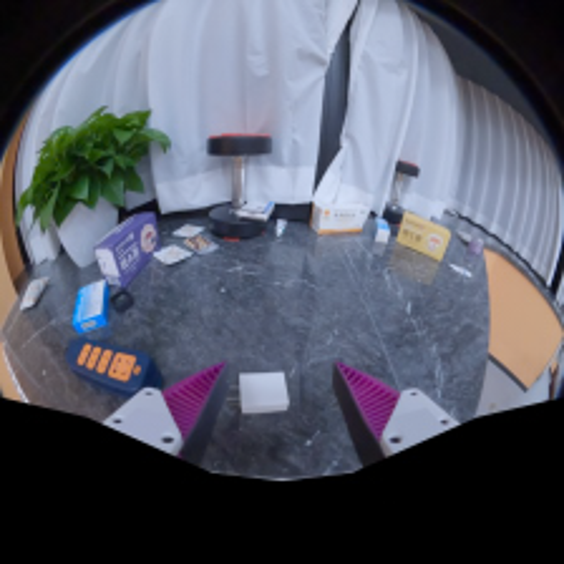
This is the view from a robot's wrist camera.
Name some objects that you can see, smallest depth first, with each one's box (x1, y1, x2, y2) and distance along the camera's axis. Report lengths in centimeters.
1. small black round object: [111, 290, 133, 312], 32.4 cm
2. purple box: [96, 212, 159, 287], 37.1 cm
3. small black round object: [206, 133, 272, 156], 41.7 cm
4. white packet: [154, 244, 191, 264], 46.6 cm
5. small black round object: [209, 204, 267, 239], 52.8 cm
6. yellow box: [398, 212, 451, 262], 57.7 cm
7. white packet: [174, 224, 204, 239], 57.8 cm
8. white and orange box: [310, 204, 370, 234], 60.5 cm
9. small white blue box: [375, 217, 390, 244], 62.6 cm
10. small black round object: [395, 161, 420, 176], 67.1 cm

